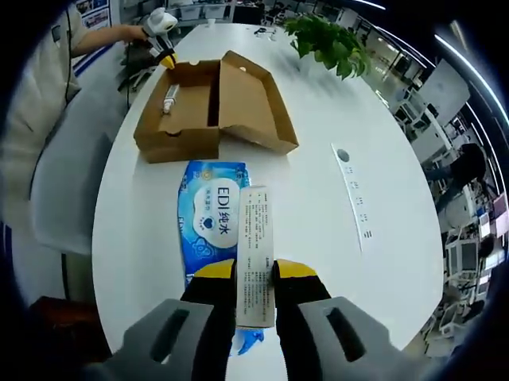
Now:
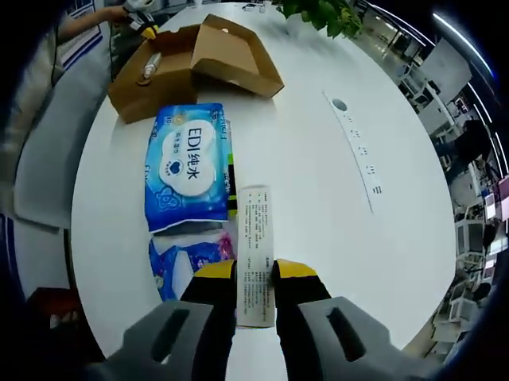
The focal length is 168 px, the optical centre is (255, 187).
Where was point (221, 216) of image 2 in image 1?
hidden
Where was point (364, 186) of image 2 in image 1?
[357, 232]
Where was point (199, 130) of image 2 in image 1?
[227, 190]
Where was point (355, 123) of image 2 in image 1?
[356, 174]
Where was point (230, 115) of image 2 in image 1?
[249, 169]
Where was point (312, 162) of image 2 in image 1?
[316, 215]
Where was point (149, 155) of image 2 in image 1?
[181, 206]
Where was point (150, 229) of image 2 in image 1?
[187, 272]
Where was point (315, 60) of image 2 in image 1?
[324, 104]
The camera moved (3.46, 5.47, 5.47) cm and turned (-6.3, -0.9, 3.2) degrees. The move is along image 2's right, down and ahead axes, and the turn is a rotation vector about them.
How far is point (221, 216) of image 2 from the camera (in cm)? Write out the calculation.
Same point in image 1: hidden, so can't triangulate
Estimated depth ≈ 17.7 cm
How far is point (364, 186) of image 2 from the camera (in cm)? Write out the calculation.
Same point in image 1: (357, 232)
Lens distortion: too large to triangulate
Estimated depth ≈ 26.0 cm
